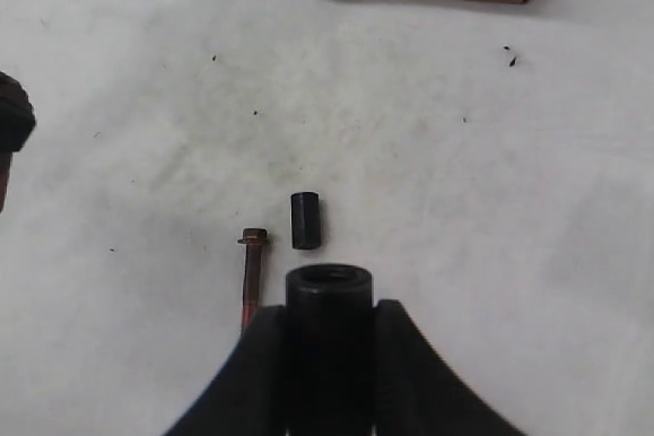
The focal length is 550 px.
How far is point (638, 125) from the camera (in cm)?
32.4
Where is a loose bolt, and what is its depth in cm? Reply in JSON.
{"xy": [253, 275], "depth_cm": 36.0}
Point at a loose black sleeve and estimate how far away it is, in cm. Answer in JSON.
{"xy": [303, 221], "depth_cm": 35.0}
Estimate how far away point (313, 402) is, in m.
0.107
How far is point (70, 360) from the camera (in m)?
0.385
